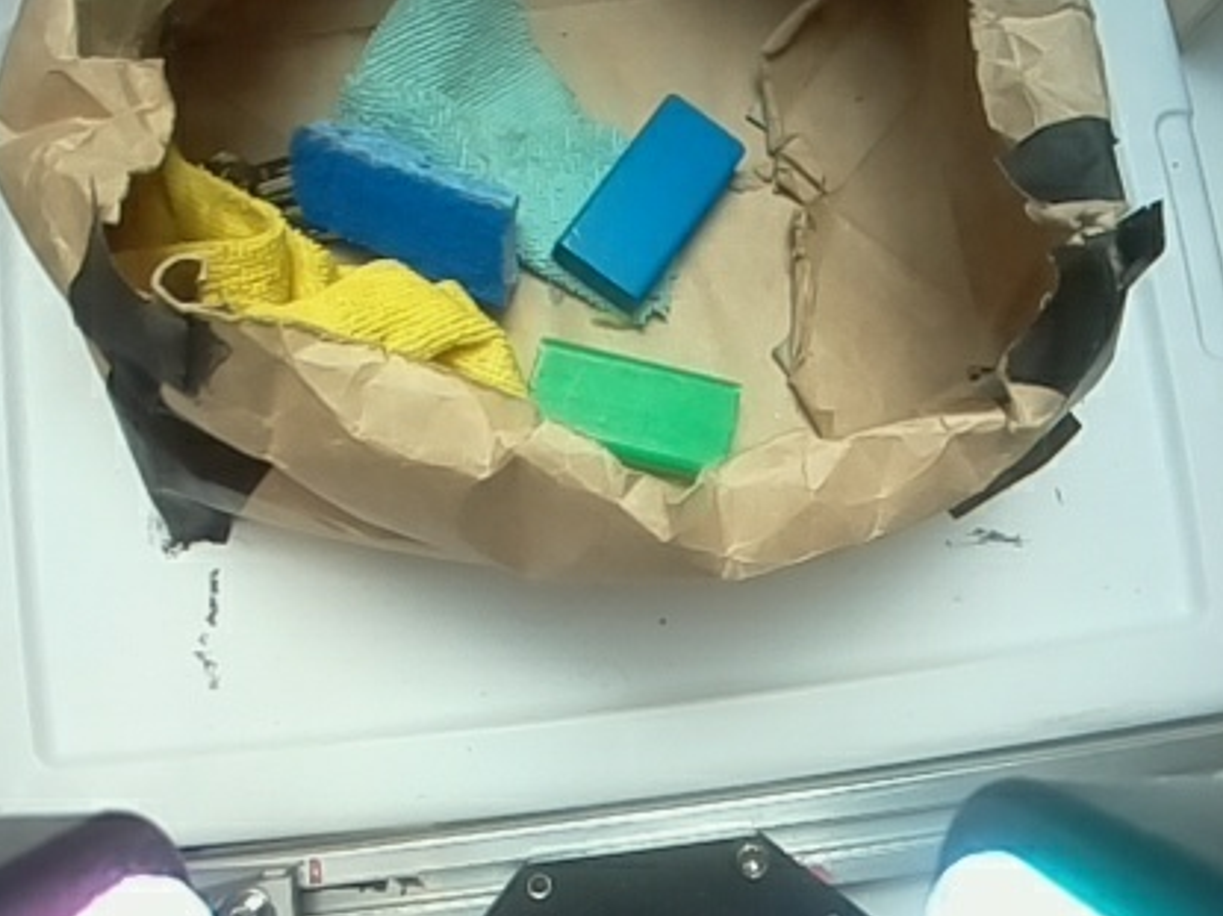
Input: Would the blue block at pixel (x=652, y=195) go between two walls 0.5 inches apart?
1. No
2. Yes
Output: 1
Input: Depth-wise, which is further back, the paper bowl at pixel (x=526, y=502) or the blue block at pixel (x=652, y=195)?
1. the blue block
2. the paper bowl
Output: 1
